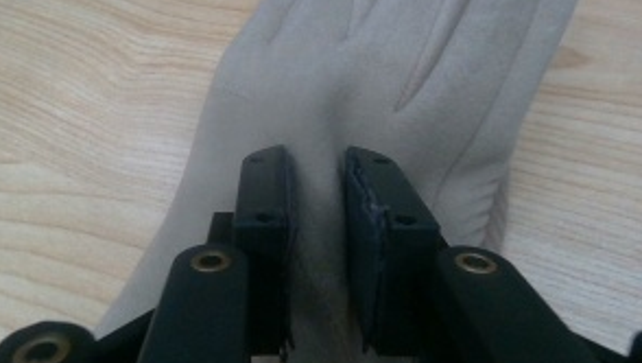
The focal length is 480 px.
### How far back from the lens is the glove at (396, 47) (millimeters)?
Roughly 118 millimeters.

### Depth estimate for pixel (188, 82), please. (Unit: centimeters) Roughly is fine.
Roughly 16 centimeters.

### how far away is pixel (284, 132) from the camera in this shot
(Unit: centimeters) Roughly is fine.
Roughly 11 centimeters.

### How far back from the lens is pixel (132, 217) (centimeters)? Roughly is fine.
Roughly 13 centimeters.

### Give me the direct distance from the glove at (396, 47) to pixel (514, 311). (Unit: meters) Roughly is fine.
Roughly 0.07 meters.

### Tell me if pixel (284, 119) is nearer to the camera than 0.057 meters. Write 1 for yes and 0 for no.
0

